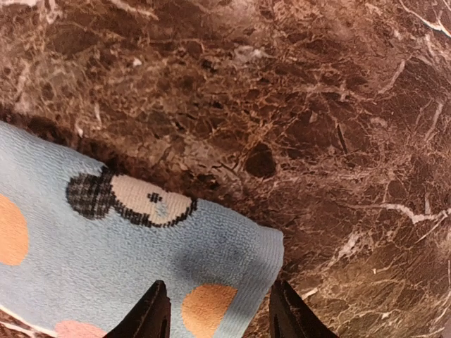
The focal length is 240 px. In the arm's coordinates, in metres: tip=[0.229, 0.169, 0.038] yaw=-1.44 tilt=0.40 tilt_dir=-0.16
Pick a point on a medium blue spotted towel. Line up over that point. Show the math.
Medium blue spotted towel: at (89, 232)
Going straight down, the gripper lands at: (216, 277)
Offset right in the picture ≈ -0.059 m
Offset up in the picture ≈ 0.023 m
Picture right, in the arm's axes = (cos(yaw), sin(yaw)) = (cos(-1.44), sin(-1.44)) = (0.130, -0.991)
Picture up, in the arm's axes = (-sin(yaw), cos(yaw)) = (0.991, 0.130)
Move = offset right * picture right + offset up * picture up = -0.059 * (0.130, -0.991) + 0.023 * (0.991, 0.130) = (0.015, 0.061) m
Target = tip + move = (0.229, 0.169) + (0.015, 0.061) = (0.244, 0.230) m
Distance to move = sqrt(0.015^2 + 0.061^2) = 0.063 m
Lined up before the move (within 0.02 m)? 0.063 >= 0.02, so no
